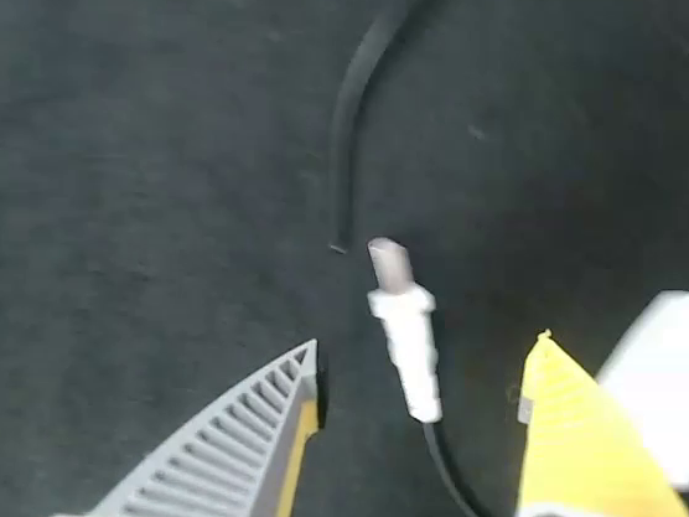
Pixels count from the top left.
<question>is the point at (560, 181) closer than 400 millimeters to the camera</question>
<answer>yes</answer>
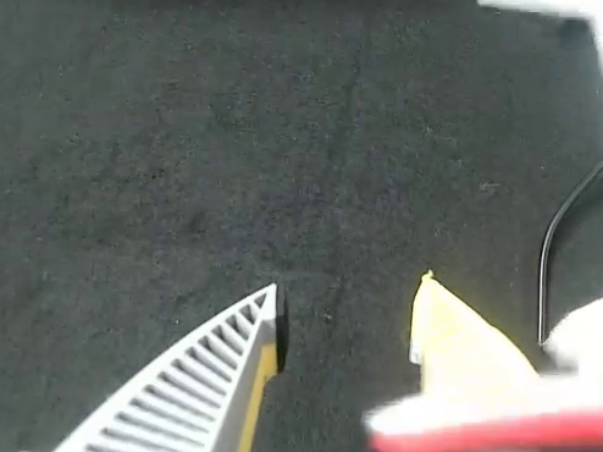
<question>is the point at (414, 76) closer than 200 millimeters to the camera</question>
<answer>no</answer>
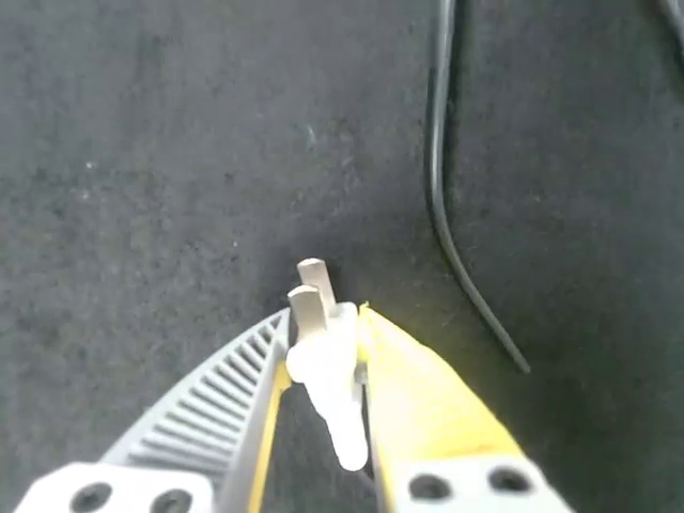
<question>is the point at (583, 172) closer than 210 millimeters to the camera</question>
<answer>yes</answer>
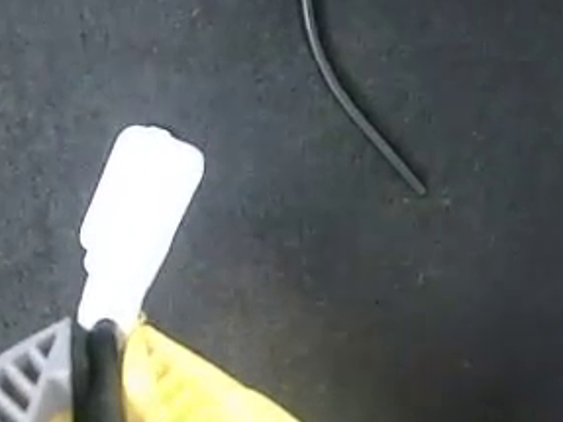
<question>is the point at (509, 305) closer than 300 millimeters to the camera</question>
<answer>yes</answer>
